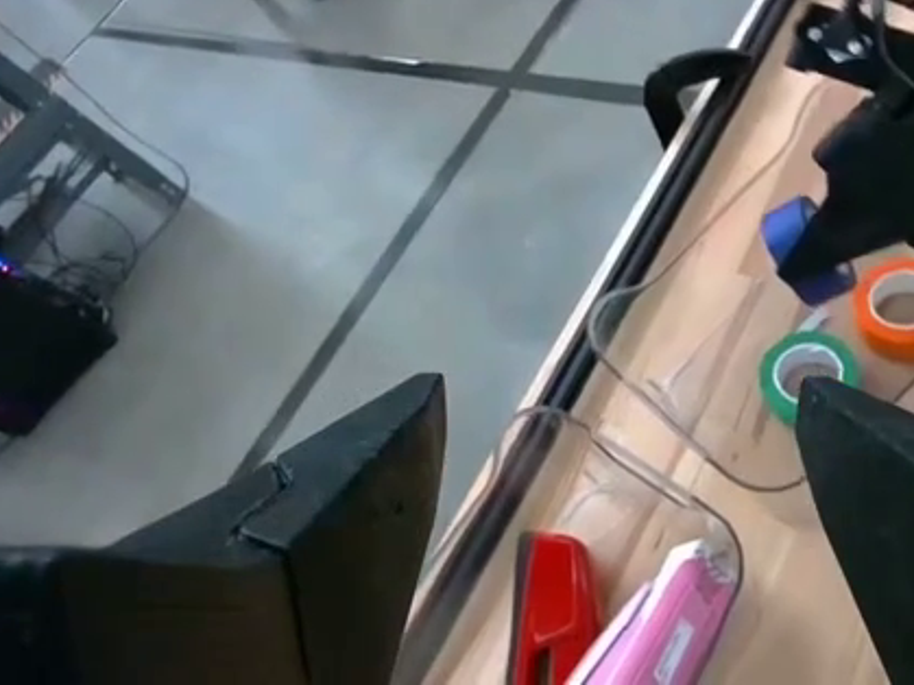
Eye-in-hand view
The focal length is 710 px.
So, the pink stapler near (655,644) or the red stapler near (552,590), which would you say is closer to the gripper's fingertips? the pink stapler
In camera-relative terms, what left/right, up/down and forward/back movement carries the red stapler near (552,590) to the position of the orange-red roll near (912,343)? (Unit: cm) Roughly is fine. 22 cm to the right, 15 cm up, 0 cm forward
